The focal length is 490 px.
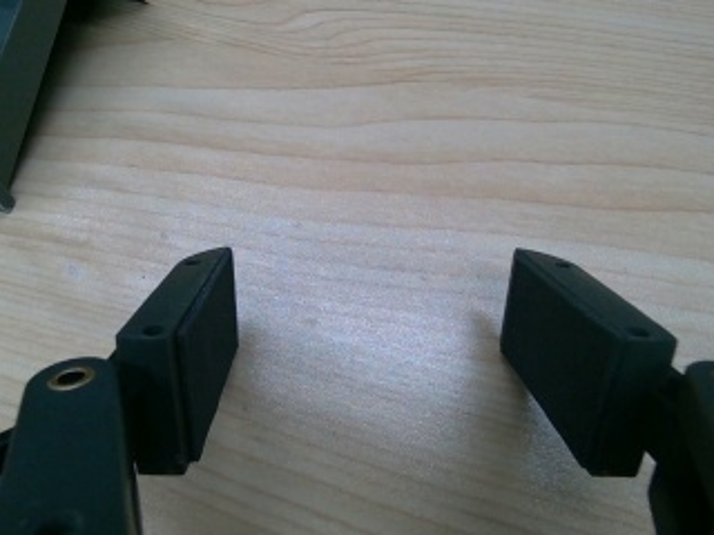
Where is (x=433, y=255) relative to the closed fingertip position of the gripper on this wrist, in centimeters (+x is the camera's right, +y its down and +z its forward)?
(1.6, -1.1, 0.5)

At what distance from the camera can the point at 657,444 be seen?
68 millimetres

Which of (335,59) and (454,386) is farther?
(335,59)

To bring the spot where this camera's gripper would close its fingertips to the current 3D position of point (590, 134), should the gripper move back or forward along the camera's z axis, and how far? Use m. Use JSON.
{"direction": "forward", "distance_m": 0.027}

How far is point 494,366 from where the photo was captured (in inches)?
4.12

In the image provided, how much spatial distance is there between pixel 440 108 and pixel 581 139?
40mm

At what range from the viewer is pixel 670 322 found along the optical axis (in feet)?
0.367

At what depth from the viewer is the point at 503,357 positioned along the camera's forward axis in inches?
4.17

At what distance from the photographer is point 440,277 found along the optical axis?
11.4 cm

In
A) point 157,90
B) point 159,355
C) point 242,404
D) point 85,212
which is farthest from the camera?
point 157,90

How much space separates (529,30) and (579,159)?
0.056 m

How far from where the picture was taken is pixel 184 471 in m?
0.068

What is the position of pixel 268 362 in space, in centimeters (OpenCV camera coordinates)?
(-1.9, 2.0, 10.2)

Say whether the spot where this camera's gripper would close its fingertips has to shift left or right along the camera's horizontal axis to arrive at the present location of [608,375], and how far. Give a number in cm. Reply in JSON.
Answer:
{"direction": "right", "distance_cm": 3.2}

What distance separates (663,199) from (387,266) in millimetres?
76

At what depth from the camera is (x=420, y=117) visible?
140mm

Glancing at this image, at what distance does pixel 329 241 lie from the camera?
4.63 inches

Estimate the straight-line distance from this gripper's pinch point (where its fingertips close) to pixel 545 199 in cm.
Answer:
5.5

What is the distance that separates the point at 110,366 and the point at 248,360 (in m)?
0.041

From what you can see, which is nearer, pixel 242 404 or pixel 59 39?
pixel 242 404

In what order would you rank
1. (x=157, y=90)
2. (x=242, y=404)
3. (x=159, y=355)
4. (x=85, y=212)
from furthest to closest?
(x=157, y=90)
(x=85, y=212)
(x=242, y=404)
(x=159, y=355)

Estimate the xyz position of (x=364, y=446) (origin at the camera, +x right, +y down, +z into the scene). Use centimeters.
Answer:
(0.1, 3.5, 9.5)

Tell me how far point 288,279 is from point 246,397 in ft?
0.093

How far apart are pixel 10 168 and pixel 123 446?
0.104 metres

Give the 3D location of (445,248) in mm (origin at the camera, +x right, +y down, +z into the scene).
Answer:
(21, -5, 118)

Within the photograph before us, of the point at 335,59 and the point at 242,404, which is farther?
the point at 335,59

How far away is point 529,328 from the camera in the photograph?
88mm
